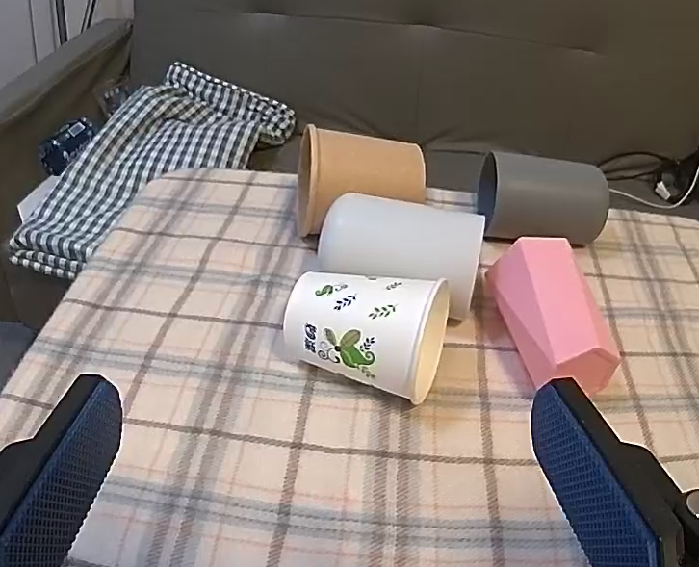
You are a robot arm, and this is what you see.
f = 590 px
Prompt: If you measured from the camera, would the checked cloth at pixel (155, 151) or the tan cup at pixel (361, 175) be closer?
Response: It's the tan cup.

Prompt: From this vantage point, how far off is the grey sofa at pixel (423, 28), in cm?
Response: It's about 99.1 cm away.

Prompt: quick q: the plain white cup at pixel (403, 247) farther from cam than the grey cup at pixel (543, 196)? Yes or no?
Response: no

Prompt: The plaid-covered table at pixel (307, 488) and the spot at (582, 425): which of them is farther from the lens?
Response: The plaid-covered table at pixel (307, 488), I'd say.

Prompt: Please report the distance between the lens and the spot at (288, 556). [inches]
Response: Its depth is about 10.1 in.

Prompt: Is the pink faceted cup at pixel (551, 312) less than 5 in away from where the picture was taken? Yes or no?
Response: no

